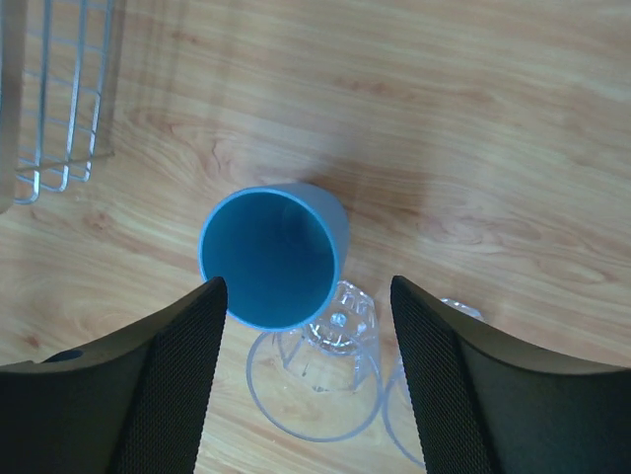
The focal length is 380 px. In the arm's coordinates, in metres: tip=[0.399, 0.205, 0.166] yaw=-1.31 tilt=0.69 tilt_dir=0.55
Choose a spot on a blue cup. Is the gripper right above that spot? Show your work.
Blue cup: pixel (274, 241)
Spot straight below the gripper: (335, 250)
Gap right in the image: about -0.056 m
Gap up in the image: about -0.011 m (as if seen from straight overhead; perspective puts the point's pixel above the landing spot)
Image right, in the arm's axes = (cos(yaw), sin(yaw)) = (cos(-1.31), sin(-1.31)) = (0.258, -0.966)
Image up, in the arm's axes = (-sin(yaw), cos(yaw)) = (0.966, 0.258)
Move = gap right * image right + gap up * image up = -0.056 * (0.258, -0.966) + (-0.011) * (0.966, 0.258) = (-0.025, 0.051) m
Goal = tip + move = (0.399, 0.205) + (-0.025, 0.051) = (0.374, 0.256) m
Distance to move = sqrt((-0.025)^2 + 0.051^2) = 0.057 m
Lined up (within 0.02 m)? 0.057 >= 0.02, so no
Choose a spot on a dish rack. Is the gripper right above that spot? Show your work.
Dish rack: pixel (55, 108)
Spot straight below the gripper: (335, 250)
Gap right in the image: about -0.259 m
Gap up in the image: about 0.093 m
Image right, in the arm's axes = (cos(yaw), sin(yaw)) = (cos(-1.31), sin(-1.31)) = (0.258, -0.966)
Image up, in the arm's axes = (-sin(yaw), cos(yaw)) = (0.966, 0.258)
Move = gap right * image right + gap up * image up = -0.259 * (0.258, -0.966) + 0.093 * (0.966, 0.258) = (0.023, 0.274) m
Goal = tip + move = (0.399, 0.205) + (0.023, 0.274) = (0.422, 0.479) m
Distance to move = sqrt(0.023^2 + 0.274^2) = 0.275 m
Lined up (within 0.02 m)? 0.275 >= 0.02, so no
